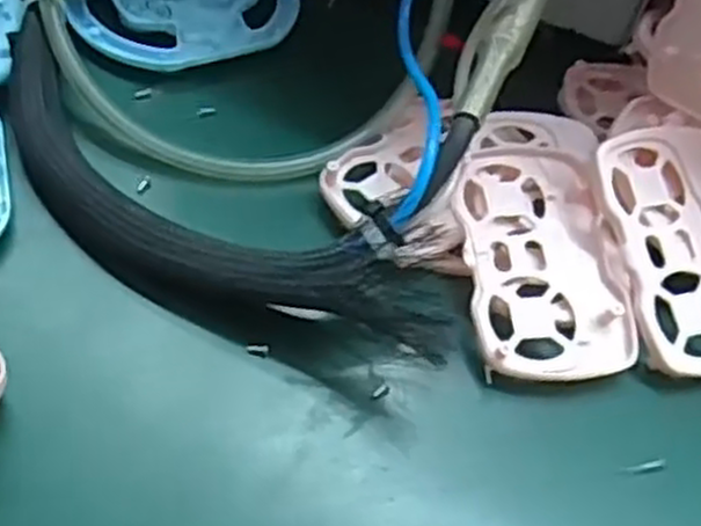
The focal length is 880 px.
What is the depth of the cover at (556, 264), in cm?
31.6
